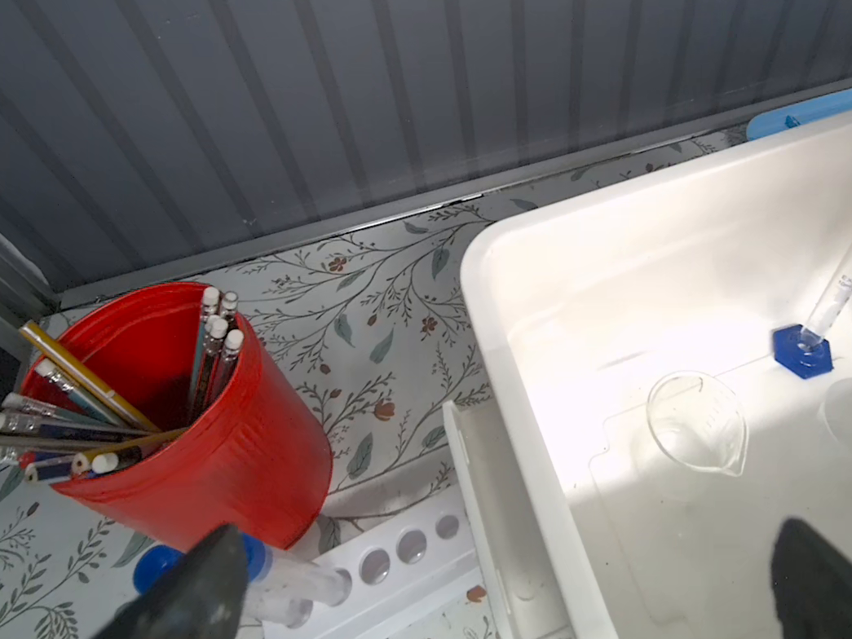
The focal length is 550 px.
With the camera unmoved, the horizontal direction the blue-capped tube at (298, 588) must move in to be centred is right.
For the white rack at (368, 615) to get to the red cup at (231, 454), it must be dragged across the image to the left.
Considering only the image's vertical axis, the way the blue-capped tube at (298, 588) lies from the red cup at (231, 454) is down.
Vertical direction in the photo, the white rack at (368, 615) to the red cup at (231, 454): up.
